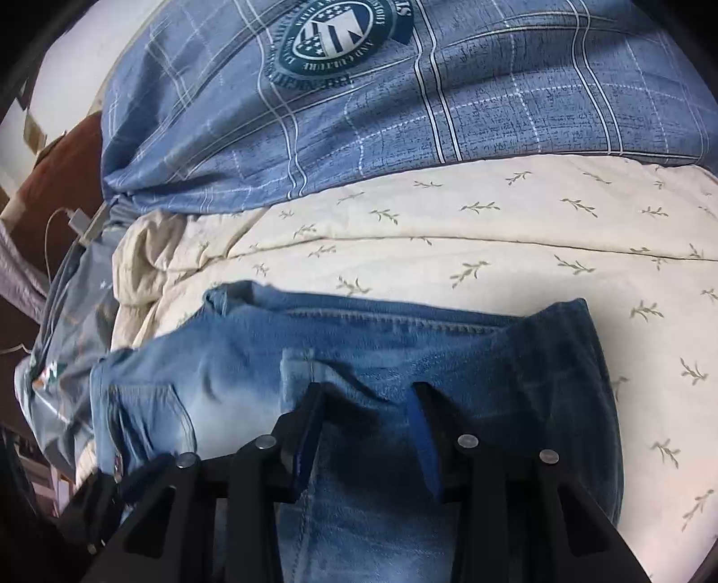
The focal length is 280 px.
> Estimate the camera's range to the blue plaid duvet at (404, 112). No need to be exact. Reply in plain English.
I'd estimate 0.20 m.
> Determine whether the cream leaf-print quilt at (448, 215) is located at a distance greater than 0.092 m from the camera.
yes
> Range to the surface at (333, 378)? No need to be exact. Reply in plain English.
0.13 m from the camera.
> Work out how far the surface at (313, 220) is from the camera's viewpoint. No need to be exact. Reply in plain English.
I'd estimate 0.23 m.
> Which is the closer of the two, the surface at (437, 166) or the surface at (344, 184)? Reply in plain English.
The surface at (437, 166).
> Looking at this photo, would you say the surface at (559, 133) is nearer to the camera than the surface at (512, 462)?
no
